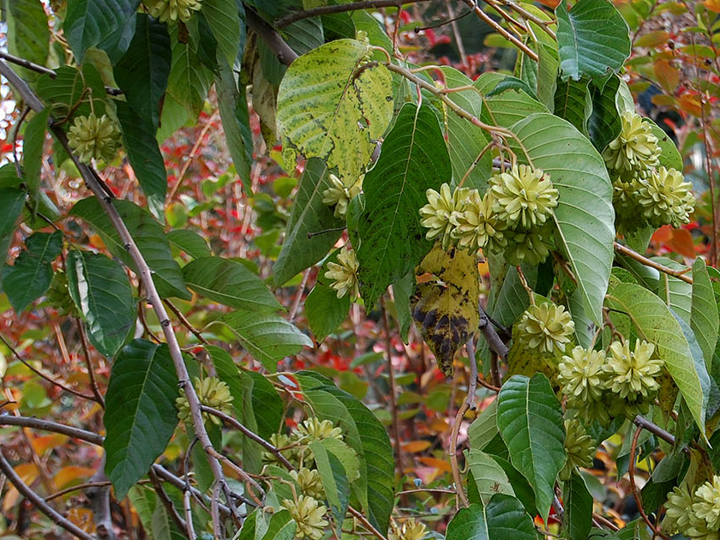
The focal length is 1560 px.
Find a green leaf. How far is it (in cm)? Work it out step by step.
Position in the image: (575, 208)
Edges: (549, 115), (599, 321)
Size in pixels = √((599 − 549)² + (321 − 115)²) = 212 px
Physical size ≈ 12.7 cm
Depth = focal length × physical size / size in pixels = 1560 × 12.7 / 212 = 93.5 cm
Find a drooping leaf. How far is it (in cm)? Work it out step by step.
Position in the image: (139, 411)
Edges: (124, 493), (151, 343)
Size in pixels = √((151 − 124)² + (493 − 343)²) = 152 px
Physical size ≈ 11.1 cm
Depth = focal length × physical size / size in pixels = 1560 × 11.1 / 152 = 113.9 cm
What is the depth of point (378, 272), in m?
0.992
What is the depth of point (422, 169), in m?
0.983
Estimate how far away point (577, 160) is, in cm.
93.9
